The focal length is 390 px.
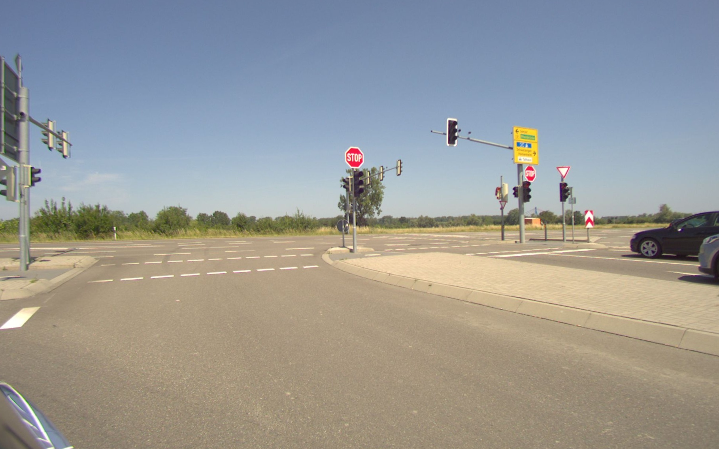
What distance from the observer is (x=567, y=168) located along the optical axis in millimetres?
24050

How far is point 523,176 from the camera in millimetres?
21720

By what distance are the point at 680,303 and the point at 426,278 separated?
3.98m

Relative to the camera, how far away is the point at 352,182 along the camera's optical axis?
1641 inches

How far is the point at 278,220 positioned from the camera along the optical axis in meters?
41.5

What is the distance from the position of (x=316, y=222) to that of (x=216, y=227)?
10349 millimetres

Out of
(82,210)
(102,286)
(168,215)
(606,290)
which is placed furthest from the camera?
(168,215)

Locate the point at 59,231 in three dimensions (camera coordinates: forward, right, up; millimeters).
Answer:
(32648, -25453, -576)

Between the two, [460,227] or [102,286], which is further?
[460,227]

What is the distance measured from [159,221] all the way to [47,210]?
9320 mm

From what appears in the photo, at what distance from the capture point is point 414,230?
4739 centimetres

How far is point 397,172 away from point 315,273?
24.3m

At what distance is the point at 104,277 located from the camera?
1064cm

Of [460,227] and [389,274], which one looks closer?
[389,274]

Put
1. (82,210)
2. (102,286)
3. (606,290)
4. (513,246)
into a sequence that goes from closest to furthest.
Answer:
(606,290)
(102,286)
(513,246)
(82,210)

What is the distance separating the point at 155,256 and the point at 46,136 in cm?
723

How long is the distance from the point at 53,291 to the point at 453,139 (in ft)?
56.3

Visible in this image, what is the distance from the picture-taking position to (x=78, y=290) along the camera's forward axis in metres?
8.38

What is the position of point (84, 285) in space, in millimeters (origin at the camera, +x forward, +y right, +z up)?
(9052, -6453, -1390)

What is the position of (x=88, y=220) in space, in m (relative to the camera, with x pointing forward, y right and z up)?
(32.40, -22.83, 0.35)

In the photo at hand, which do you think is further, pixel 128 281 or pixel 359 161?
pixel 359 161

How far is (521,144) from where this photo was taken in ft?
72.5

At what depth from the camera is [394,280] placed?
8.67 m
